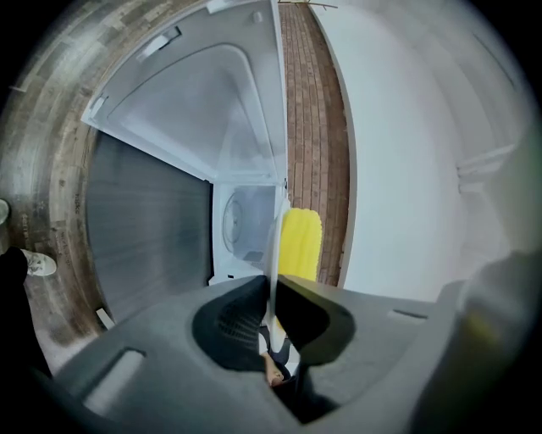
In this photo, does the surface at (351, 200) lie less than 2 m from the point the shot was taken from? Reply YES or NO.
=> YES
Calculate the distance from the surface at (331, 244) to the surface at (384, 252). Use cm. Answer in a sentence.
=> In the real scene, the surface at (331, 244) and the surface at (384, 252) are separated by 37.1 cm, point to point.
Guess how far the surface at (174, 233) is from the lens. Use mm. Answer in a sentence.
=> The z-distance from the camera to the surface at (174, 233) is 262 mm.
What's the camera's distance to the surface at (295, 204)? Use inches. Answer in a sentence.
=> Looking through the camera, the surface at (295, 204) is about 33.0 in away.
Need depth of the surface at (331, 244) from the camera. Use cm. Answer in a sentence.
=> Measured from the camera, the surface at (331, 244) is 82.8 cm away.
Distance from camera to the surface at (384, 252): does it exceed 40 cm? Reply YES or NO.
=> YES
